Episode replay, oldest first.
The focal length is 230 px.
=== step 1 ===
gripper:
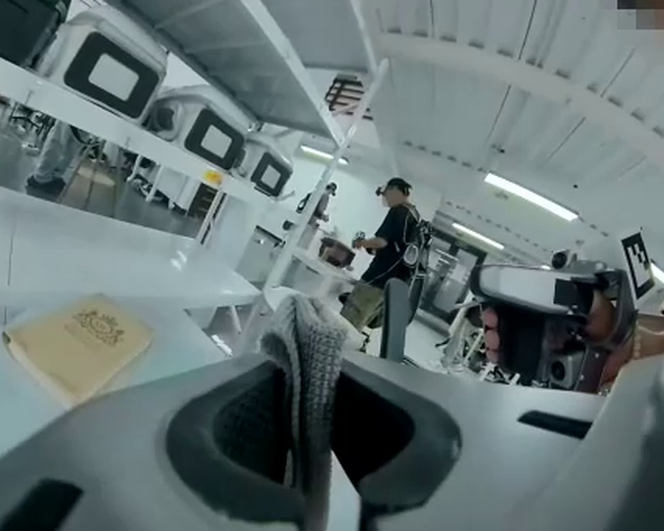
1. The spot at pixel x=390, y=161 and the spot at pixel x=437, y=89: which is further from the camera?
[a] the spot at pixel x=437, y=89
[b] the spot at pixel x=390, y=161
[b] the spot at pixel x=390, y=161
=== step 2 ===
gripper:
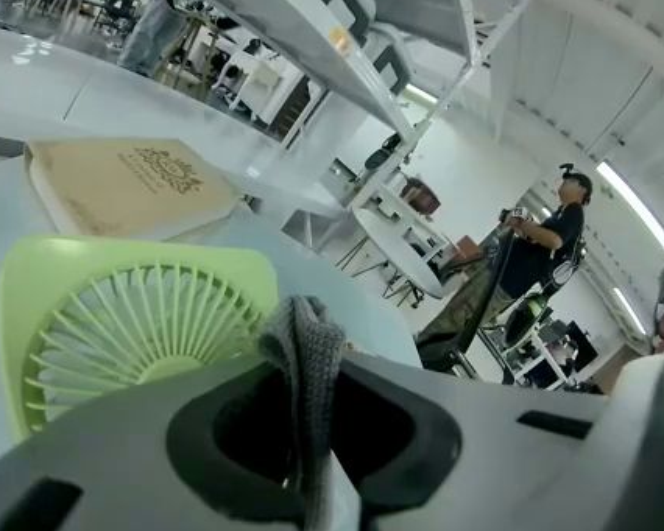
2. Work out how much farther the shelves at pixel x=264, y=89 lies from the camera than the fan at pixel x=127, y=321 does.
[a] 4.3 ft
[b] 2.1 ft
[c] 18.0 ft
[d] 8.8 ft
[d] 8.8 ft
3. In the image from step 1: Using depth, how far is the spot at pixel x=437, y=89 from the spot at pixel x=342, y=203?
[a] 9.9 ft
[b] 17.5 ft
[a] 9.9 ft
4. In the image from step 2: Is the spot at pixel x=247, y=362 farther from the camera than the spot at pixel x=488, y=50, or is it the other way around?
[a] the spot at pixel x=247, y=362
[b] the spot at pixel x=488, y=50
[b] the spot at pixel x=488, y=50
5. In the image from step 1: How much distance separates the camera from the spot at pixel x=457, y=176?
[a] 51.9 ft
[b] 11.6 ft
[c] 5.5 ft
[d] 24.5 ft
[b] 11.6 ft
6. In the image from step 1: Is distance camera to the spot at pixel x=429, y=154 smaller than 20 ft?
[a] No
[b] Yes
[b] Yes
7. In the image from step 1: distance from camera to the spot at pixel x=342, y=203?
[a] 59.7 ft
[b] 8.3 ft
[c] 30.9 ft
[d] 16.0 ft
[d] 16.0 ft
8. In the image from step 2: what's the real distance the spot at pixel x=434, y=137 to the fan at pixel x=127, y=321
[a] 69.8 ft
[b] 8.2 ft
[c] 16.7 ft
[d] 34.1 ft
[c] 16.7 ft
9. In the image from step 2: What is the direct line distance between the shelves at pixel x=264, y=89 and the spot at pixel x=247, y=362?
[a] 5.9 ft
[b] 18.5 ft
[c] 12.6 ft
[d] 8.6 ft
[c] 12.6 ft
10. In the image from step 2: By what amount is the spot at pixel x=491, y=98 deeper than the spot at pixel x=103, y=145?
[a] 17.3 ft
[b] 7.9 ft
[b] 7.9 ft
